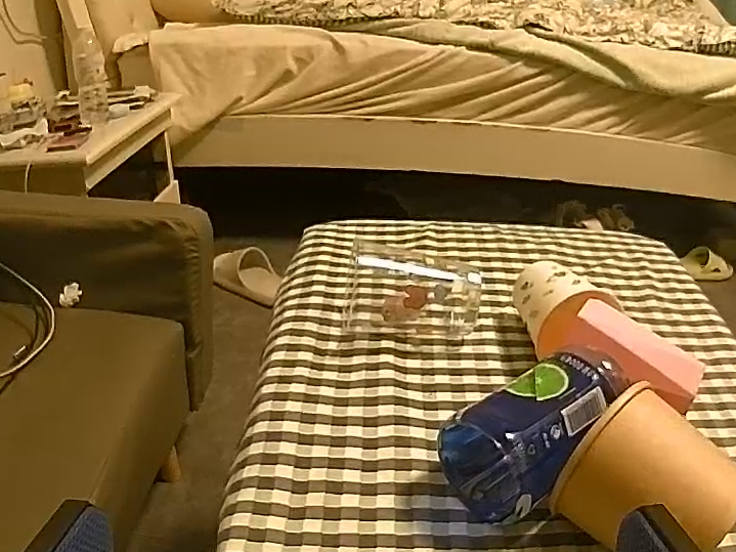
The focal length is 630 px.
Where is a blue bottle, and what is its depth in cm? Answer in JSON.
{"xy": [502, 454], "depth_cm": 30.7}
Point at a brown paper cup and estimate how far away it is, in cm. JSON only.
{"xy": [639, 454], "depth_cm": 28.4}
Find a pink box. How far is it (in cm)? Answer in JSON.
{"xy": [650, 362], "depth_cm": 37.9}
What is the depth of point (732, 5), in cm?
246.8
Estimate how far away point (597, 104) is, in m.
1.41
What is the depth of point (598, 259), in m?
0.60
